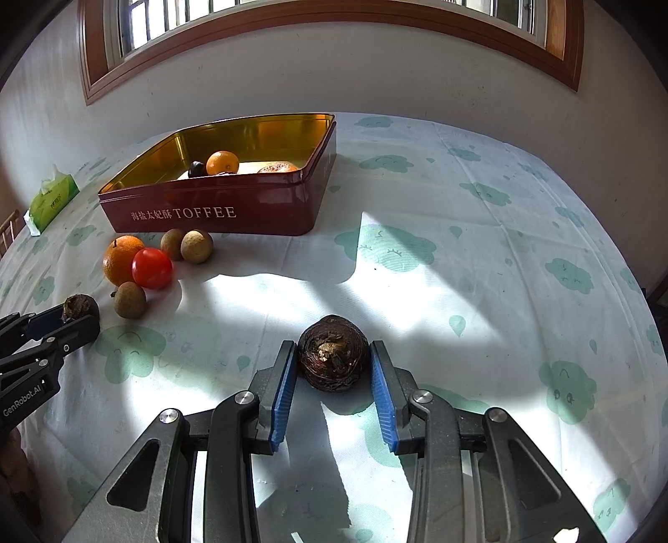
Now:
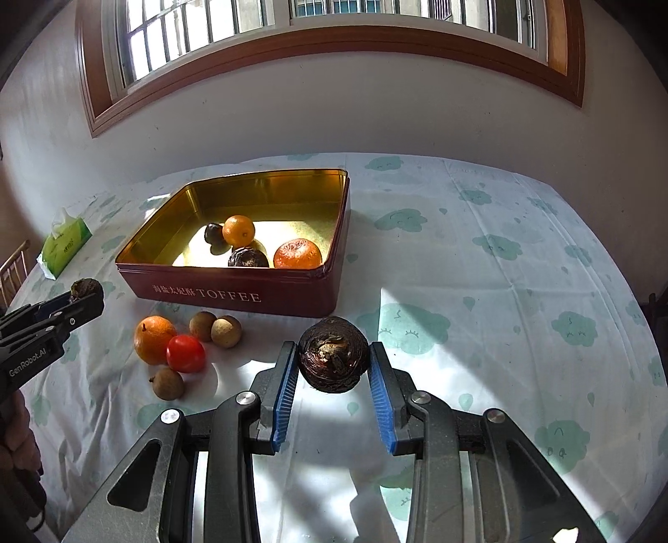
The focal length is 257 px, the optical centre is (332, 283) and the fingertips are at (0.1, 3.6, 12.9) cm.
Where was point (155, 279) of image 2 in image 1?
[133, 205]
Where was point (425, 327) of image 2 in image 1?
[409, 248]
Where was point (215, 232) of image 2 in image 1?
[200, 169]
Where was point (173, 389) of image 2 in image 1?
[134, 303]
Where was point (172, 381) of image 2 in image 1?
[134, 295]
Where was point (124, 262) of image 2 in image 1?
[106, 192]
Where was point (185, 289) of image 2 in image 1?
[162, 211]
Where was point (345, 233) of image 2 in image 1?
[329, 167]
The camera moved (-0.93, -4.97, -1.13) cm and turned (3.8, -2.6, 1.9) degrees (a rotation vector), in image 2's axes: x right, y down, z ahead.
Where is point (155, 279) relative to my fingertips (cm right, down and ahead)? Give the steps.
In image 1: (133, 205)
Lens distortion: too large to triangulate
Estimated depth ≈ 19.7 cm
Right of the camera ≈ -16.5 cm
Down from the camera ≈ -0.4 cm
From the fingertips = (right, down, depth) - fingertips = (-16.5, -0.4, 19.7) - (0.1, 3.6, 12.9) = (-16.6, -4.0, 6.8) cm
Between the fingers? no
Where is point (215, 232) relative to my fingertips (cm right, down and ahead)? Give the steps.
In image 1: (200, 169)
Lens distortion: too large to triangulate
Estimated depth ≈ 26.8 cm
Right of the camera ≈ -13.4 cm
Down from the camera ≈ -5.8 cm
From the fingertips = (right, down, depth) - fingertips = (-13.4, -5.8, 26.8) - (0.1, 3.6, 12.9) = (-13.5, -9.4, 13.9) cm
Between the fingers? no
